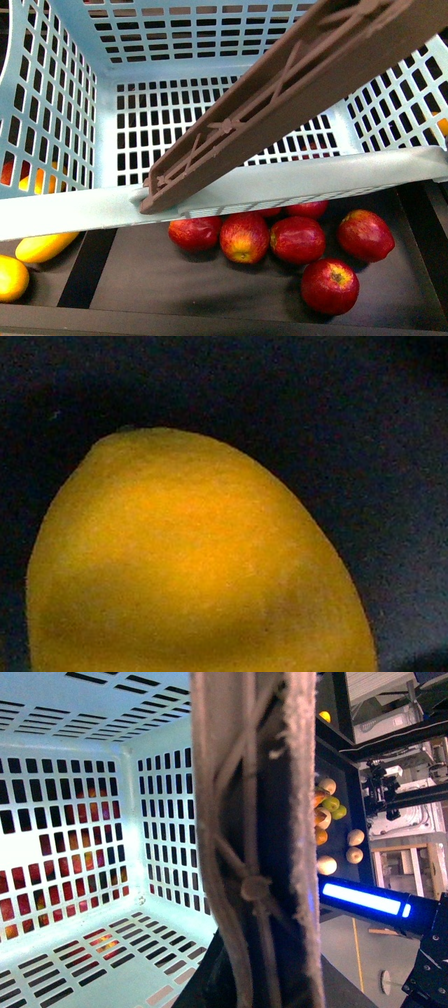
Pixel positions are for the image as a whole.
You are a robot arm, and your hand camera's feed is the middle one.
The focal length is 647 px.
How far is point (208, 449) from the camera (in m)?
0.12
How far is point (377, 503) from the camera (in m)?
0.15
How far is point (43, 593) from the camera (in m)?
0.11
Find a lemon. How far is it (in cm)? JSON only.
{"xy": [199, 647], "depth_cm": 10.0}
